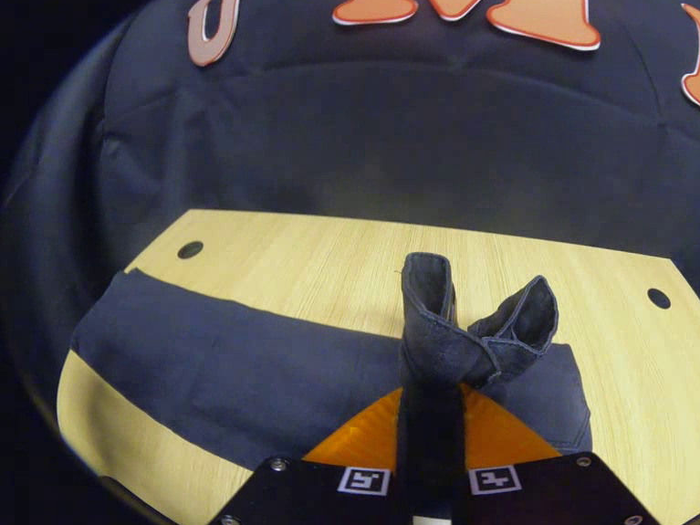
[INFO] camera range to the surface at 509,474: 53 mm
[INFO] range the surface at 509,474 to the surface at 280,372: 261 mm
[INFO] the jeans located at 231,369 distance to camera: 284 mm
